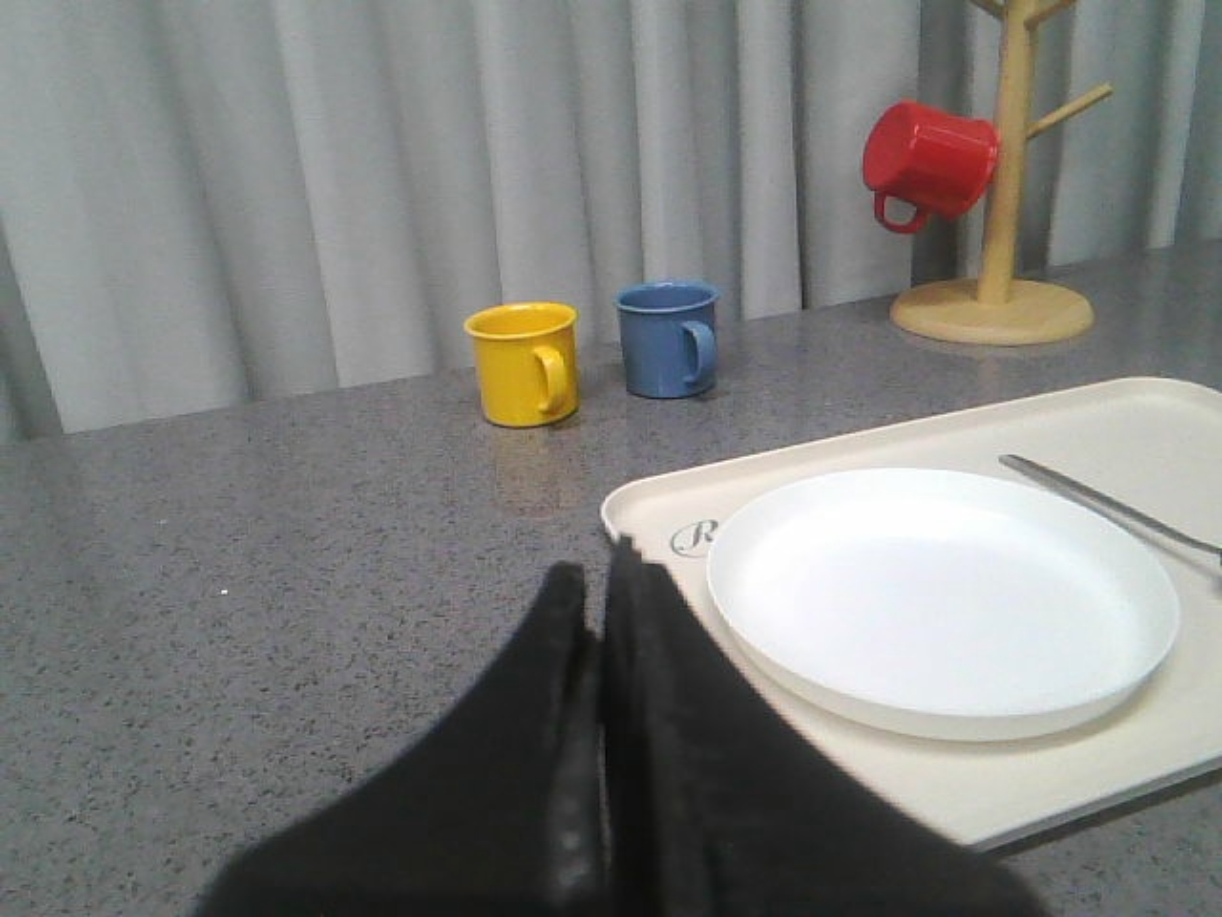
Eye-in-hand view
**With y measured upward from the image's bottom edge, which of the blue mug at [669, 342] or the red mug at [930, 157] comes first when sorting by y ascending?**
the blue mug

**If the blue mug at [669, 342] and the red mug at [930, 157] traded places, would the blue mug at [669, 342] then be on the left or right of the red mug at [930, 157] in the photo?**
right

**To bring the blue mug at [669, 342] toward the red mug at [930, 157], should the gripper drag it leftward in the image?**
no

**Is the claim 'the tray at [1138, 438] is not on the right side of the photo' correct?**
no

**Would a small pan to the right move the plate at [927, 602] closer to the edge of the picture?**
no

